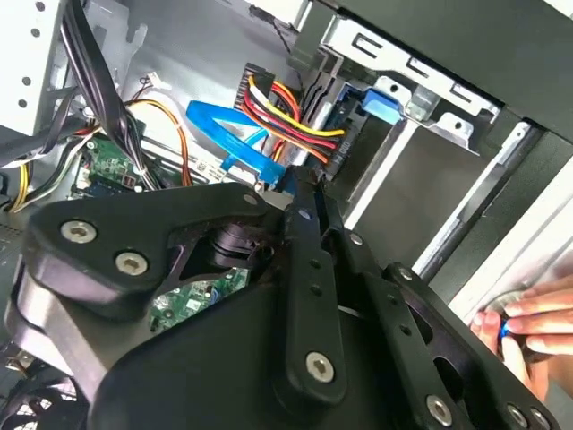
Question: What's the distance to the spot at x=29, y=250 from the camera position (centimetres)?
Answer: Around 6.4 centimetres.

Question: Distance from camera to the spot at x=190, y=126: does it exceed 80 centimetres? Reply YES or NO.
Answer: NO

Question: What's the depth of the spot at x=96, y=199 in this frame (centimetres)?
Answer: About 7.9 centimetres from the camera.

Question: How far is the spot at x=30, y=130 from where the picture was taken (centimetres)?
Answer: 15.6 centimetres, roughly.

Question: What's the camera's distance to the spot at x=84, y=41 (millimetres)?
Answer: Roughly 169 millimetres from the viewpoint.

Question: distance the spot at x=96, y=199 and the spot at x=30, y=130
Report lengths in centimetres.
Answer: Approximately 11.0 centimetres.

